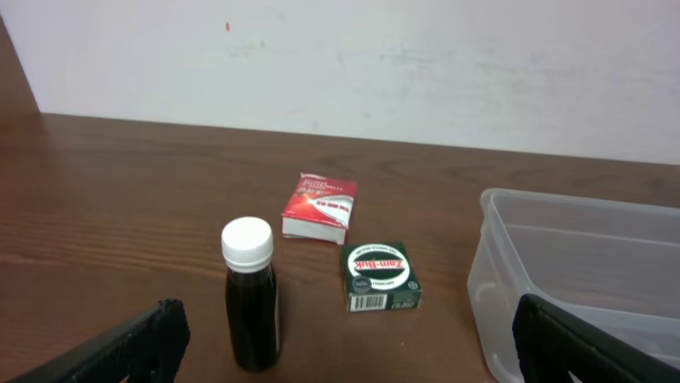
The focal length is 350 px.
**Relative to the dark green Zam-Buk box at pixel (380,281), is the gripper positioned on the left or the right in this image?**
left

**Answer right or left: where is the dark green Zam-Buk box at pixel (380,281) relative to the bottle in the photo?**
right

